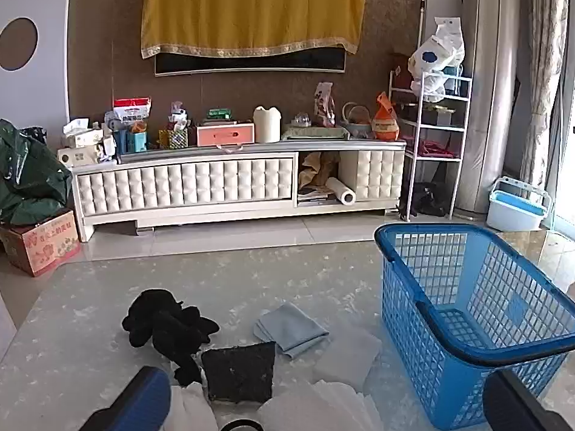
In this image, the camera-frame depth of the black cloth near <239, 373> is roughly 0.398 m.
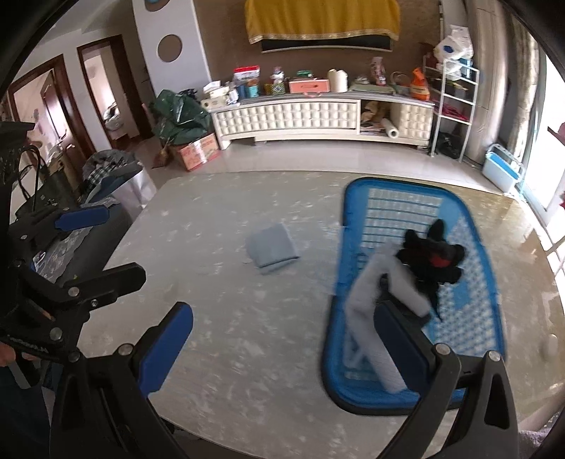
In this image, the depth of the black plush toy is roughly 0.186 m.
